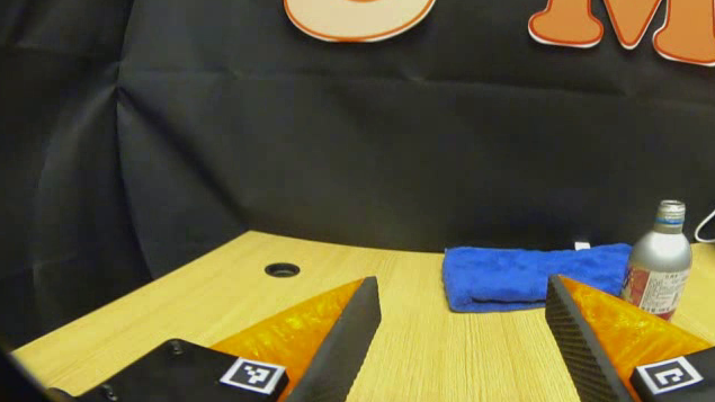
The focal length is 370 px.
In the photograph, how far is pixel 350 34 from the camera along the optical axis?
527 millimetres

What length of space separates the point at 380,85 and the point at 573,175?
0.358 metres

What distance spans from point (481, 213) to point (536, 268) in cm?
15.3

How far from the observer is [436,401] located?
0.904 ft

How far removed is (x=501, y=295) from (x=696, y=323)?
26.3cm

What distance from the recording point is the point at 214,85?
60.9 centimetres

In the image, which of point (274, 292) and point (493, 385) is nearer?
point (493, 385)

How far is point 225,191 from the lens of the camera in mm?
687

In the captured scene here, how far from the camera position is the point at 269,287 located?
1.669 ft

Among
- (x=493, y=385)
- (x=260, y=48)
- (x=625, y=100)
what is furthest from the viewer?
(x=260, y=48)

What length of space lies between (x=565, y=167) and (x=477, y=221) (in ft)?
0.593

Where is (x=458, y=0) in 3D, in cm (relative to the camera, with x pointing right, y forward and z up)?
(13.9, 44.9, 34.2)

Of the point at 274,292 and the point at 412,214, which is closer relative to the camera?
the point at 274,292

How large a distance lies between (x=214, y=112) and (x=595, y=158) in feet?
2.212

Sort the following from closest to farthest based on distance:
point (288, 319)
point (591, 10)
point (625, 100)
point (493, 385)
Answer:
1. point (288, 319)
2. point (493, 385)
3. point (591, 10)
4. point (625, 100)

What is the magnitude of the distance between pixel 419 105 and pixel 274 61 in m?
0.270

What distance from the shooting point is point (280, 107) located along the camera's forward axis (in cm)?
60.2

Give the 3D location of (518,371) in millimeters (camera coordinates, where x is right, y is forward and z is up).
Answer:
(141, 300, -202)

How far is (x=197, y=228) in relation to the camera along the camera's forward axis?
71.7 centimetres

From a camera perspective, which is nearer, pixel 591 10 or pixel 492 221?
pixel 591 10

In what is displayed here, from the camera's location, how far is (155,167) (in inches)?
25.98

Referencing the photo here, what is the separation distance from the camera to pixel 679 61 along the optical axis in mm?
342

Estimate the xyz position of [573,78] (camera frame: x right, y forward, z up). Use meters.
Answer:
(0.318, 0.435, 0.203)
